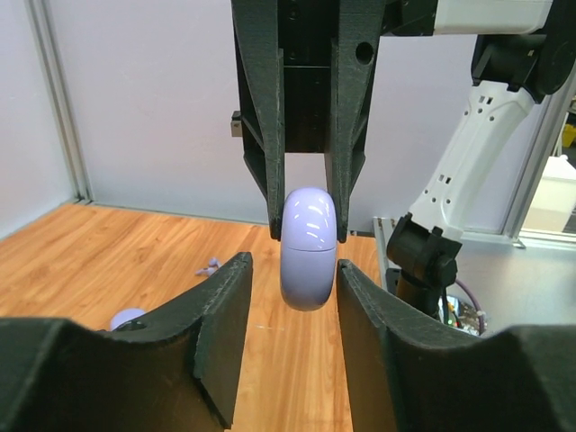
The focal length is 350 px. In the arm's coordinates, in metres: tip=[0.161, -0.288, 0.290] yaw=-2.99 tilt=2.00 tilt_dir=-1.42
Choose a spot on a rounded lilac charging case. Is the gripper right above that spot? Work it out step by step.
Rounded lilac charging case: at (309, 220)
Spot straight below the gripper: below the picture
Gap right in the picture ~ 0.005 m
Gap up in the picture ~ -0.018 m, after correcting for the viewing angle (in raw pixels, the point is above the landing spot)
Picture right, in the arm's axes = (cos(yaw), sin(yaw)) = (cos(-2.99), sin(-2.99)) = (-0.989, -0.151)
Picture up, in the arm's axes = (-sin(yaw), cos(yaw)) = (0.151, -0.989)
Move = gap right * picture right + gap up * picture up = 0.005 * (-0.989, -0.151) + (-0.018) * (0.151, -0.989) = (-0.008, 0.017) m
Target = tip + move = (0.161, -0.288) + (-0.008, 0.017) = (0.153, -0.271) m
Distance to move = sqrt((-0.008)**2 + 0.017**2) = 0.019 m
Lined up (within 0.02 m)? 0.019 < 0.02, so yes
